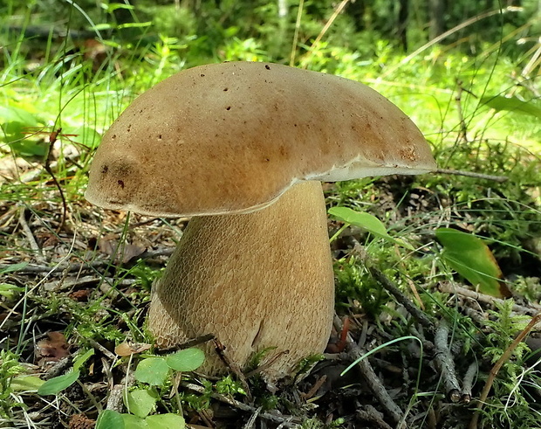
Question: camera to the green leaf at (366, 224) distance pls
Use metres. No need to be exact.
Answer: 0.26

Question: Quick check: how far is the mushroom stem at (251, 282) from the mushroom cap at (248, 141) in metres? No need to be exact.
Answer: 0.06

Question: How much further from the camera does the mushroom stem at (251, 282) appear to be than the mushroom cap at (248, 141) in metres? No need to be exact.
Answer: 0.04

